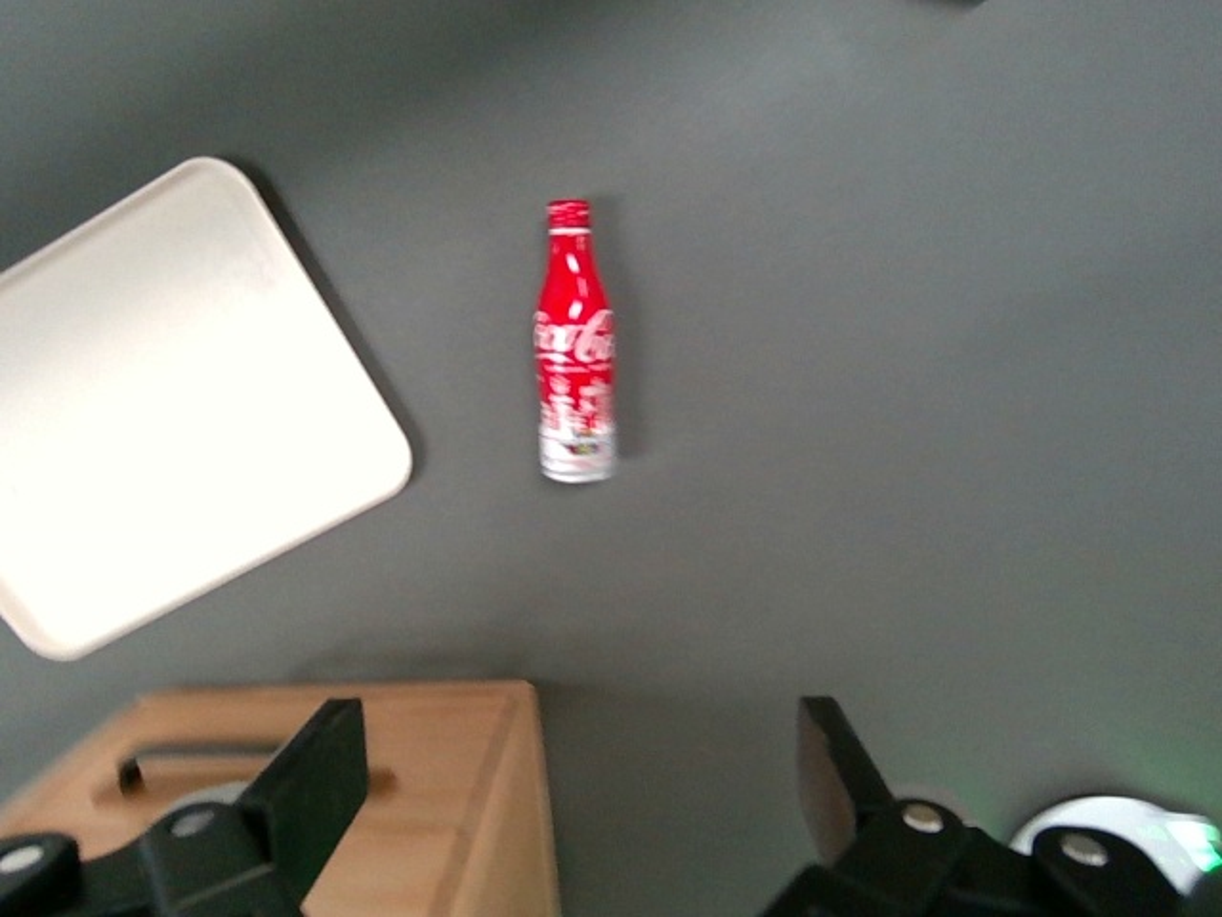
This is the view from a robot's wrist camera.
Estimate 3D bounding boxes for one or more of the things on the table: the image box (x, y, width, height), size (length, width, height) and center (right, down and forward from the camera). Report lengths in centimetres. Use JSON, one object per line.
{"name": "red coca-cola bottle", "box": [535, 201, 82, 282], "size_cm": [18.6, 5.2, 4.4], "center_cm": [-2.4, -7.9, 51.1]}

